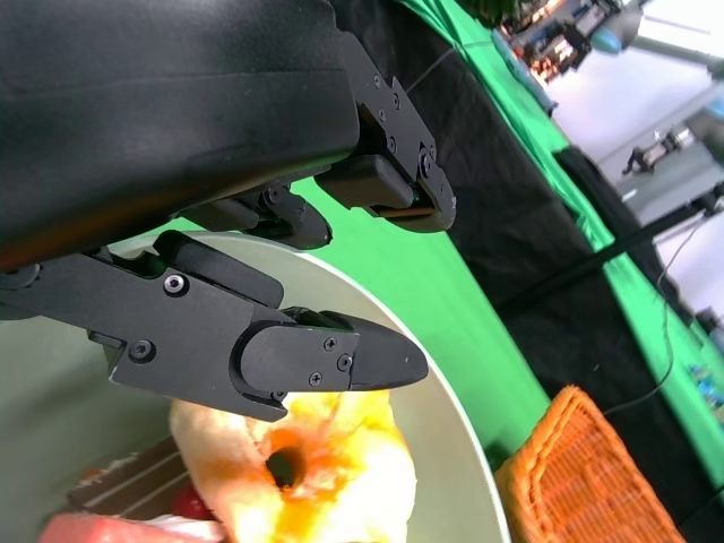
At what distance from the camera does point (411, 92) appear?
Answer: The camera is 31.6 in from point (411, 92).
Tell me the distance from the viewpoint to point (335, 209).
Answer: Depth: 16.3 in.
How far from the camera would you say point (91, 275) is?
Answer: Around 3.3 in.
